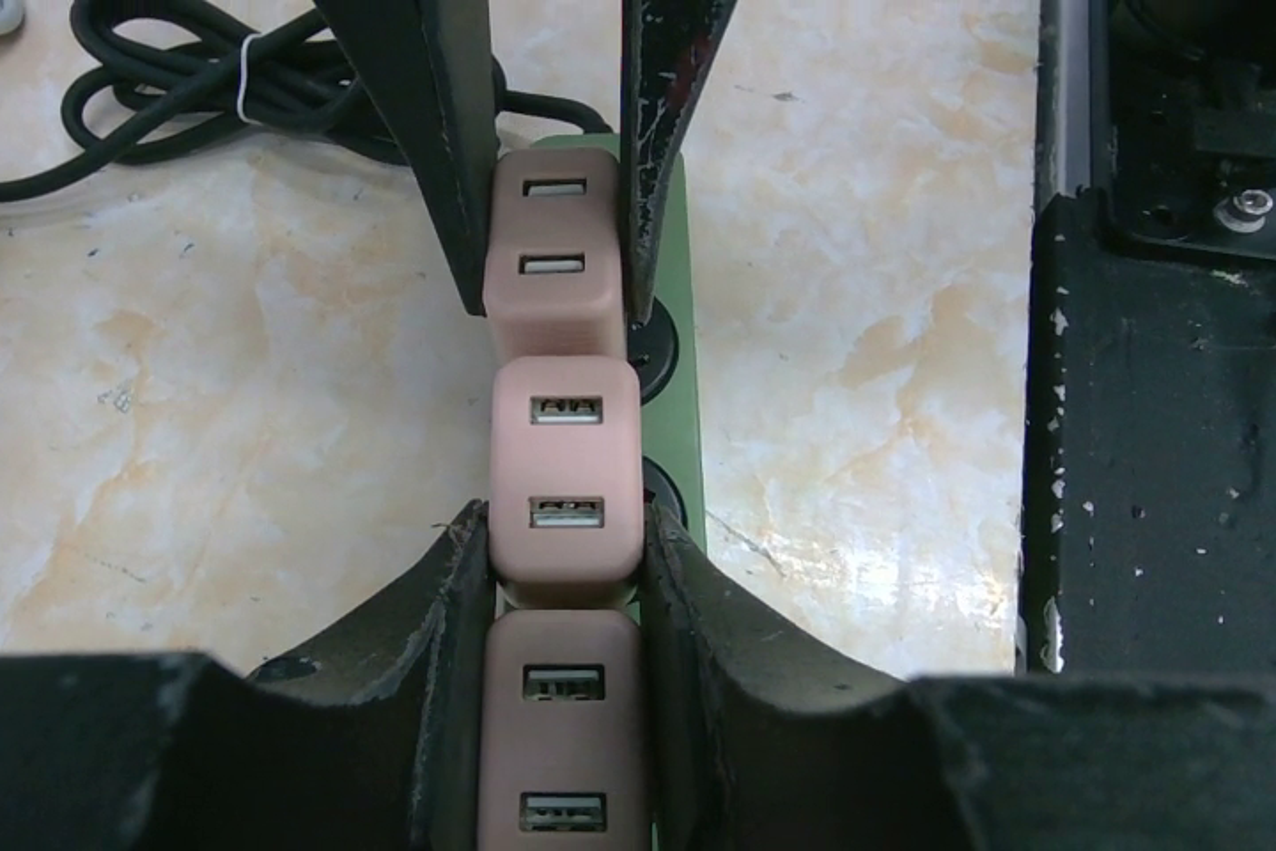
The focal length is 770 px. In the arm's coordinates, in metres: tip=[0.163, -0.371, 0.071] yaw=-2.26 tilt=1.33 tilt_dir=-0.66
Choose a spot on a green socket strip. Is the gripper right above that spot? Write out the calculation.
Green socket strip: pixel (669, 415)
Going straight down, the gripper lands at: (569, 524)
Error right in the picture ≈ 0.021 m
Error up in the picture ≈ 0.034 m
Picture right, in the arm's axes = (cos(yaw), sin(yaw)) = (cos(-2.26), sin(-2.26)) = (-0.636, -0.772)
Picture up, in the arm's axes = (-sin(yaw), cos(yaw)) = (0.772, -0.636)
Move = error right * picture right + error up * picture up = 0.021 * (-0.636, -0.772) + 0.034 * (0.772, -0.636) = (0.013, -0.038) m
New position = tip + move = (0.163, -0.371) + (0.013, -0.038) = (0.176, -0.409) m
Length of the move = sqrt(0.013^2 + (-0.038)^2) = 0.040 m
Lined up (within 0.02 m)? 0.040 >= 0.02, so no
